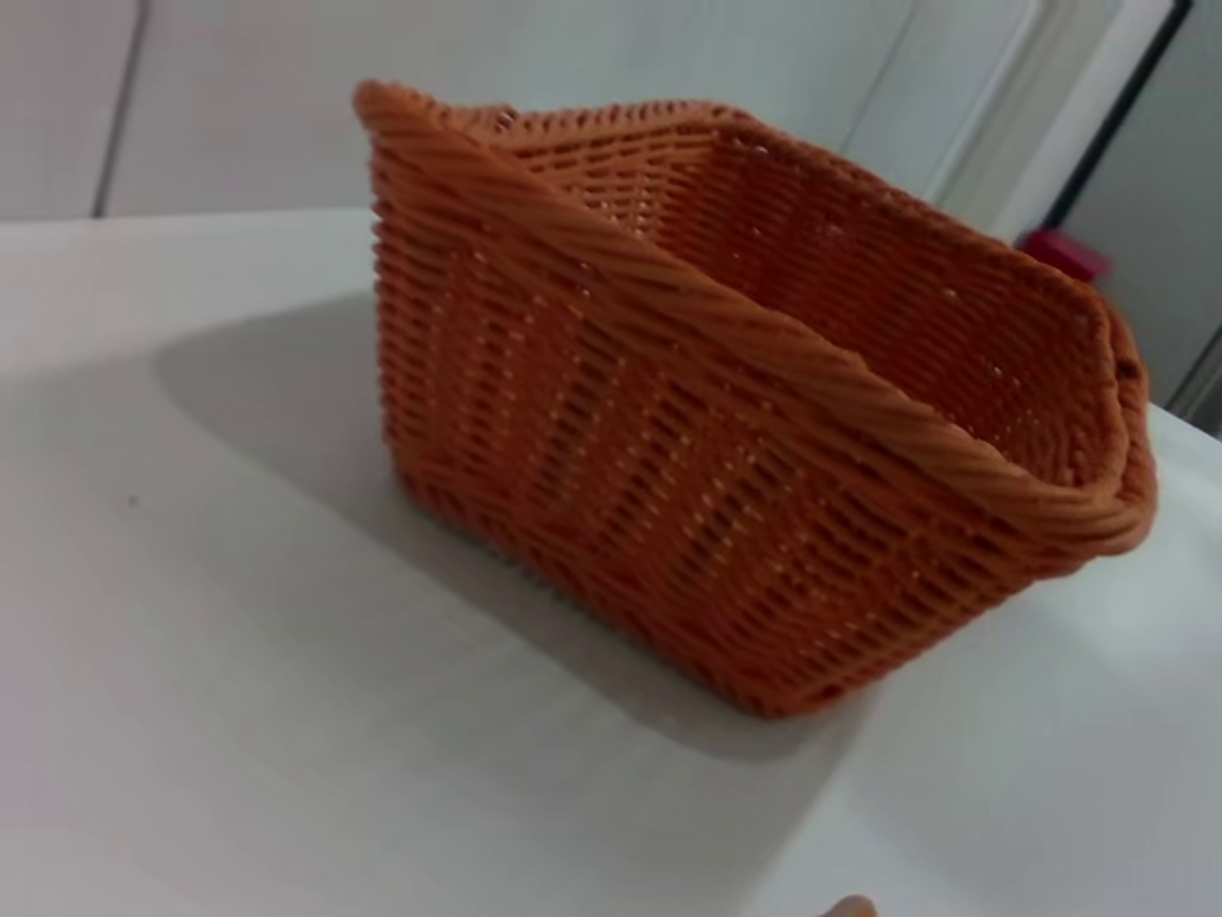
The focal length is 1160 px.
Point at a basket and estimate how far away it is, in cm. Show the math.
Location: (764, 423)
Edge pixels: (377, 217), (1065, 574)
Span in pixels = √((1065 - 377)² + (574 - 217)²) = 775 px
Real span ≈ 17.6 cm
Distance = focal length · real span / span in pixels = 1160 · 17.6 / 775 = 26.3 cm
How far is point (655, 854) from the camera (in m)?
0.24
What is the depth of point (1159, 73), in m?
2.85
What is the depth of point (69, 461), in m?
0.28
